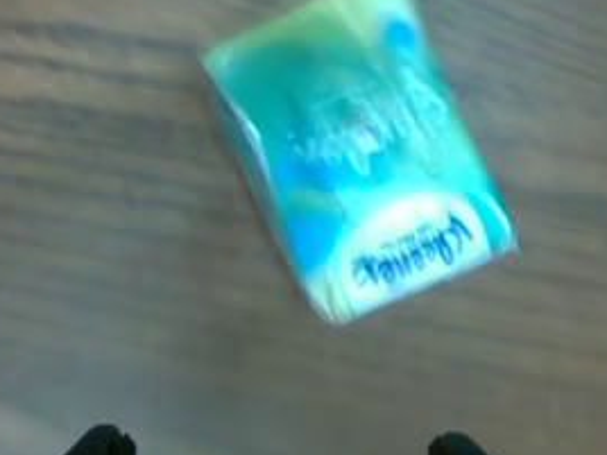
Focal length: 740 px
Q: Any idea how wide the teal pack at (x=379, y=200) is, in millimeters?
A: Best guess: 50 millimeters.
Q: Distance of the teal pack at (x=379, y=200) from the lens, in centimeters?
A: I'd estimate 16.7 centimeters.
